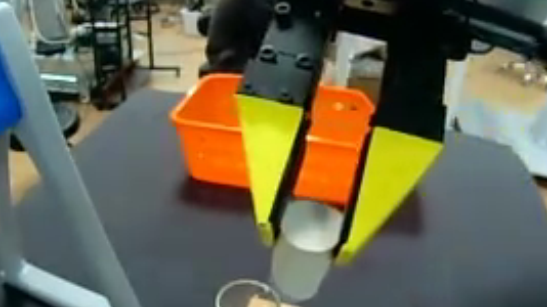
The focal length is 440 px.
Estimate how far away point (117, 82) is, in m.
2.609
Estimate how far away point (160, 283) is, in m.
0.403
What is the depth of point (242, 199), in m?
0.515
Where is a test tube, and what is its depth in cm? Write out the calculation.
Location: (310, 226)
Edges: (278, 244), (331, 260)
Span in the image = √((331 − 278)² + (260 − 244)²) = 55 px
True span ≈ 1.6 cm
Depth = focal length × true span / span in the image = 440 × 1.6 / 55 = 12.8 cm
